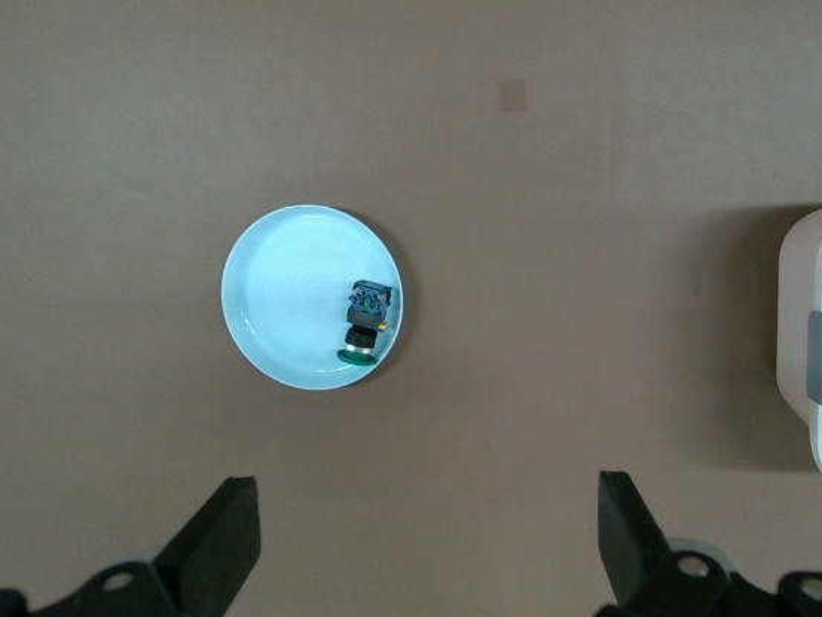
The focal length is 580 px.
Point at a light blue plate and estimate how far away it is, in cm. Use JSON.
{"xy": [293, 266], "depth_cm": 57.6}
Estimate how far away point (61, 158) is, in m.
0.59
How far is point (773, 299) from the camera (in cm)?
53.4
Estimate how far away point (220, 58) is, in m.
0.56
